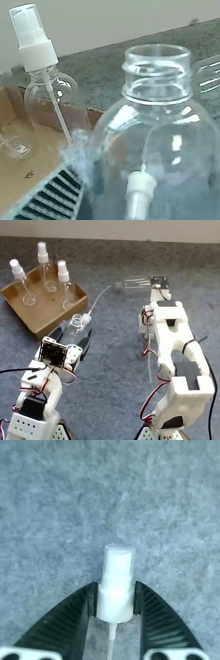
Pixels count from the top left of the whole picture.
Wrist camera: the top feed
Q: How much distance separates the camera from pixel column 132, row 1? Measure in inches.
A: 17.2 in.
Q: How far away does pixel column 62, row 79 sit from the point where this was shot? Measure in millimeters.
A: 229 mm.
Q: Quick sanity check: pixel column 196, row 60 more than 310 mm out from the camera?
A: Yes.
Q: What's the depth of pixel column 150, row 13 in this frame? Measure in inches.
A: 17.8 in.
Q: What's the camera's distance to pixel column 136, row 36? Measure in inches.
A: 18.4 in.
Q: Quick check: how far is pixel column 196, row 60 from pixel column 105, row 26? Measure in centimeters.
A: 13.7 cm.
